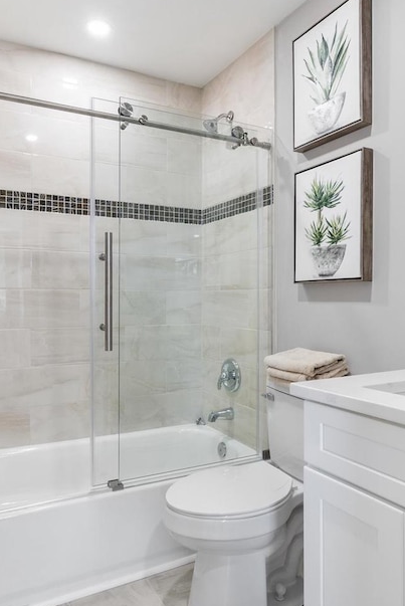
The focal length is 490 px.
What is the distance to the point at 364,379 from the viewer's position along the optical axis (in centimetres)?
142

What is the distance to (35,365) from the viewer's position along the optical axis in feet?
8.63

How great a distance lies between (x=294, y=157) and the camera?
7.63 feet

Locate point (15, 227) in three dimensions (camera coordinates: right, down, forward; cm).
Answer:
(-97, -39, 259)

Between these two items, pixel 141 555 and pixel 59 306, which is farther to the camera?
pixel 59 306

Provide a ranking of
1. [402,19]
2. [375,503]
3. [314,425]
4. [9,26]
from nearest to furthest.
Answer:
[375,503]
[314,425]
[402,19]
[9,26]

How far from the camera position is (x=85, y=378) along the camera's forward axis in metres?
2.75

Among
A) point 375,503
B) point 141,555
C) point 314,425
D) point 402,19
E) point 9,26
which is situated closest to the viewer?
point 375,503

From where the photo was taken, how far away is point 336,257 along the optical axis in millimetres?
2016

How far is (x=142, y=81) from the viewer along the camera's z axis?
9.71 ft

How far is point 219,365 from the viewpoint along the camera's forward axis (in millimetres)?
2380

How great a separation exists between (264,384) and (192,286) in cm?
60

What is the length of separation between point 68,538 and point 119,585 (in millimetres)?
299

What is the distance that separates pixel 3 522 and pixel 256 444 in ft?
3.73

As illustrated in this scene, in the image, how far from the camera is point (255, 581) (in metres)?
1.73

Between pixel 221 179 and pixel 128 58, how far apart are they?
1007mm

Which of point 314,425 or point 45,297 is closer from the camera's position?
point 314,425

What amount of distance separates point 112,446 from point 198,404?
444 mm

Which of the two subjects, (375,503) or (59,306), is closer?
(375,503)

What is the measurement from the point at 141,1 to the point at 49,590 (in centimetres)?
250

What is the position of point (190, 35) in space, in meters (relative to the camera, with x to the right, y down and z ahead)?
(-0.06, -1.36, 2.52)

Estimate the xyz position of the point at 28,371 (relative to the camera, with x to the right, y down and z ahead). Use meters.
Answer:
(-0.91, 0.36, 2.61)

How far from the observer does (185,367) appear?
229 centimetres
